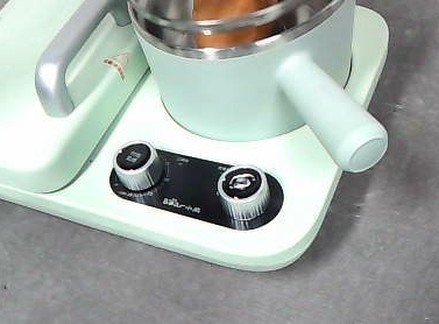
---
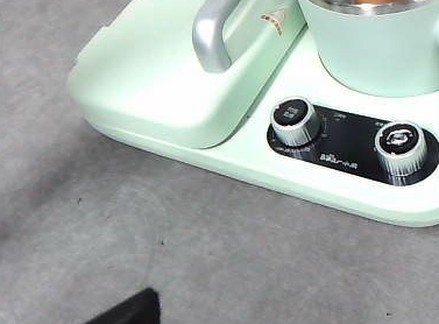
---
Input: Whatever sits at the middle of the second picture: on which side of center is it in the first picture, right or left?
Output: left
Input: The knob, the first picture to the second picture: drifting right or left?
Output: right
